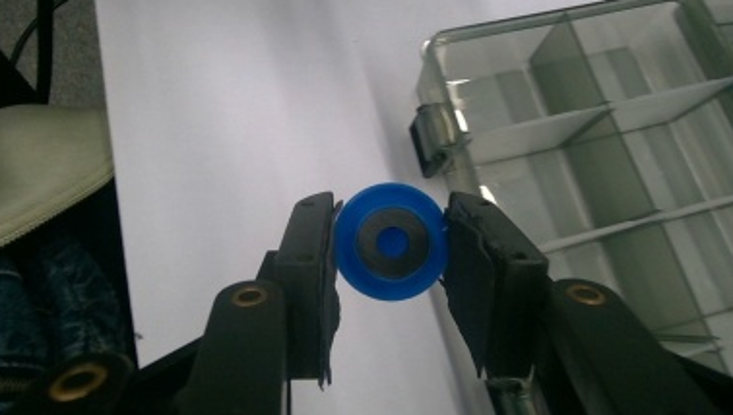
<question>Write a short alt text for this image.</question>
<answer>Close view of a gripper pinching a small round part beside an empty clear divided box.</answer>
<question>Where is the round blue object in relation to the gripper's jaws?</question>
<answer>It is held between the two black jaws.</answer>
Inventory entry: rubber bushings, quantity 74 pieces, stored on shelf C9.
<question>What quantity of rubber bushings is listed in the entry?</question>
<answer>74 pieces</answer>
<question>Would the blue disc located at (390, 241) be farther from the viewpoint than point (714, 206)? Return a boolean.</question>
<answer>False</answer>
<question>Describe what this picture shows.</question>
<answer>A black two-fingered gripper holds a round object above a white surface, with a clear compartment box on the right and some denim and pale fabric on the left.</answer>
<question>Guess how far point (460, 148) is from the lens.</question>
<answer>16.8 cm</answer>
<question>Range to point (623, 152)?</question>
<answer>17.4 cm</answer>
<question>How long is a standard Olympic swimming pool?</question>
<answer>A standard Olympic swimming pool is 50 metres long.</answer>
